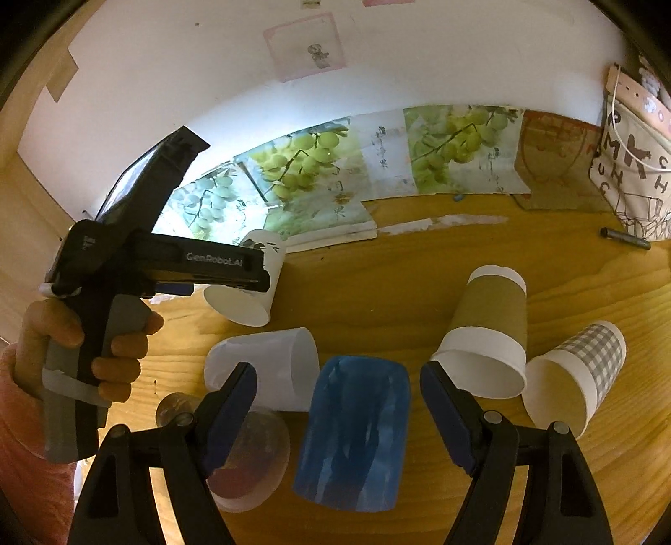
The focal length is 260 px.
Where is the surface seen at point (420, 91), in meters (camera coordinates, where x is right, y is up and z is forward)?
(0.086, 0.219, 0.202)

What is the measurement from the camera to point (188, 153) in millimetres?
127

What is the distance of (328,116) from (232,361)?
264mm

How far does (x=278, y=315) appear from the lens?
26.1 cm

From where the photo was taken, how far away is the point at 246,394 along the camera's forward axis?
0.322 ft

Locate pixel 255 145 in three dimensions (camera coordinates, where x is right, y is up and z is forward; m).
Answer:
(-0.102, 0.183, 0.263)

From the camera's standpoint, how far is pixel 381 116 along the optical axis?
0.235 m

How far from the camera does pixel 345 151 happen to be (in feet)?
0.914

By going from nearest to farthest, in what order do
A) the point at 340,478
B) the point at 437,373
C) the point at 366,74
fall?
the point at 437,373, the point at 340,478, the point at 366,74

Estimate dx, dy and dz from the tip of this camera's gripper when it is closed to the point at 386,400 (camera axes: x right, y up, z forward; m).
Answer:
(0.027, -0.027, 0.018)

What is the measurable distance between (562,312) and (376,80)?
0.967 ft

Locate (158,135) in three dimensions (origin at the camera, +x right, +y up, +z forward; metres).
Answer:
(-0.234, 0.207, 0.223)

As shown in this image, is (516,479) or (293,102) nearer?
(516,479)

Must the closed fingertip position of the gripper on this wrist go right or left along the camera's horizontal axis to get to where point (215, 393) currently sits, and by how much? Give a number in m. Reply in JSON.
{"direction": "left", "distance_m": 0.048}

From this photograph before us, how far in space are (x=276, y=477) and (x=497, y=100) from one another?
443mm

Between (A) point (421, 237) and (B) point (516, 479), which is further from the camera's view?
(A) point (421, 237)

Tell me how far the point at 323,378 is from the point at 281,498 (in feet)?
0.414

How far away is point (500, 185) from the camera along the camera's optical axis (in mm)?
263

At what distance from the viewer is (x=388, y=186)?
0.308 metres

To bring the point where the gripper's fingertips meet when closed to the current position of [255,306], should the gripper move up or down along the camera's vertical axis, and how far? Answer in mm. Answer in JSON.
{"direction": "up", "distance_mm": 27}

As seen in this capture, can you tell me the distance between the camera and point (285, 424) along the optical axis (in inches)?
7.47

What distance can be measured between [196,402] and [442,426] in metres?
0.186

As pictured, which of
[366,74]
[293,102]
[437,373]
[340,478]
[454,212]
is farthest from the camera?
[454,212]

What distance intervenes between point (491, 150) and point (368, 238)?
20.8cm

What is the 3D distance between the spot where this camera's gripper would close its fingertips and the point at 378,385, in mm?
36

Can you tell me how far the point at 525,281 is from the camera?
203mm

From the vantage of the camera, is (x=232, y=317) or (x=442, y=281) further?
(x=232, y=317)
